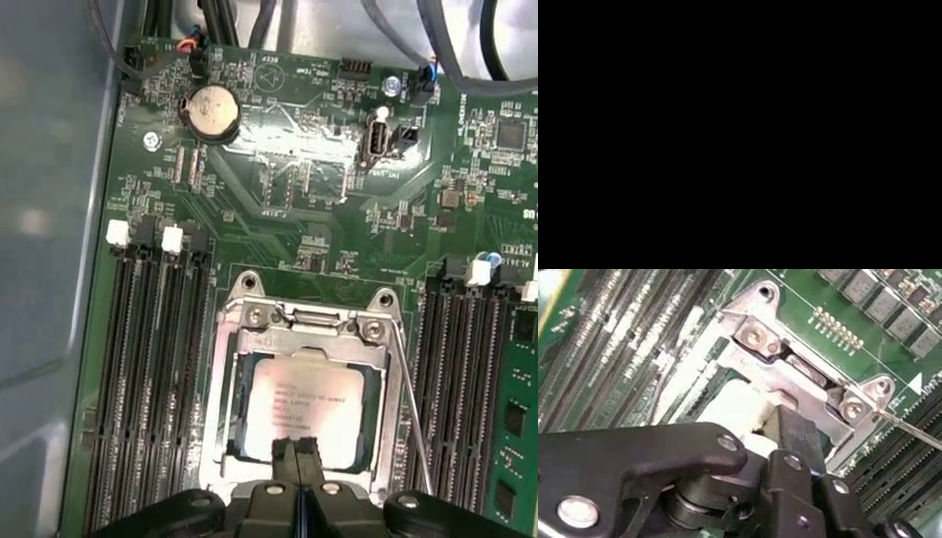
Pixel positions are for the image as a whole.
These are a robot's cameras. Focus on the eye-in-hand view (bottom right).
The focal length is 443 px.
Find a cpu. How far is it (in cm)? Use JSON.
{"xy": [731, 407], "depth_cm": 16.4}
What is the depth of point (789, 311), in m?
0.154
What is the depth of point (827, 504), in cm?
11.7
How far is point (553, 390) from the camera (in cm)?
16.6
